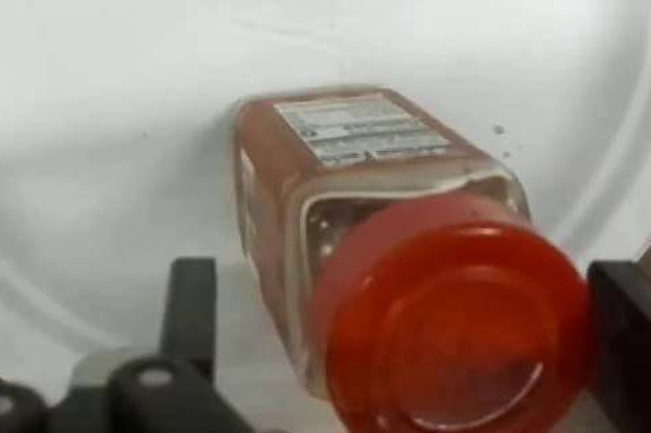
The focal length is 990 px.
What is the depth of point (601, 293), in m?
0.154
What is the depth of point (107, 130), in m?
0.243
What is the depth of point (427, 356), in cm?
15.0
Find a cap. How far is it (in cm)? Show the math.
Position in the image: (450, 301)
Opposite edges: (337, 248), (555, 424)
Span in pixels = sqrt((555 - 337)^2 + (424 - 248)^2) = 280 px
Actual span: about 4.4 cm
Distance from the camera = focal length * actual span / span in pixels = 990 * 4.4 / 280 = 15.6 cm
